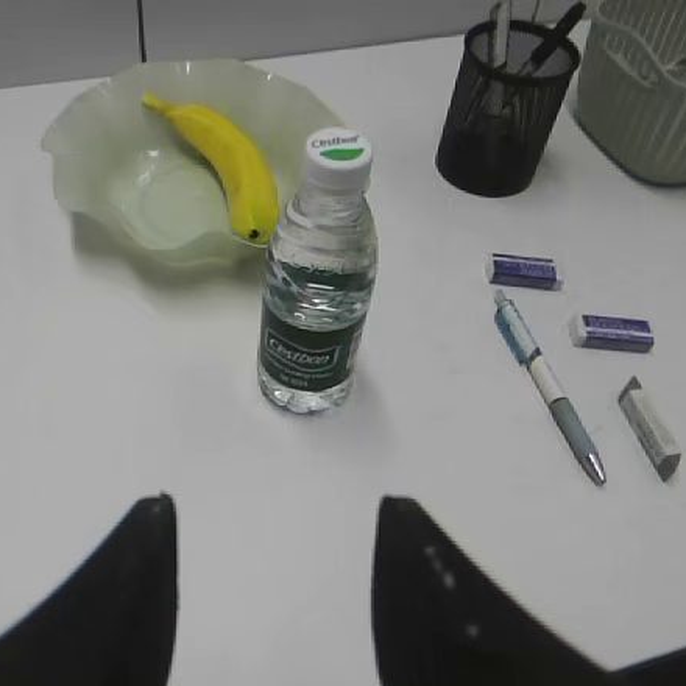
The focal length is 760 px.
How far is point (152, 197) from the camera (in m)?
0.572
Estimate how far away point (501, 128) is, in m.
0.551
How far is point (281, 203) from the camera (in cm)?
56.2
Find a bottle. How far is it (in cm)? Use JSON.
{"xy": [315, 282], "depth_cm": 37.5}
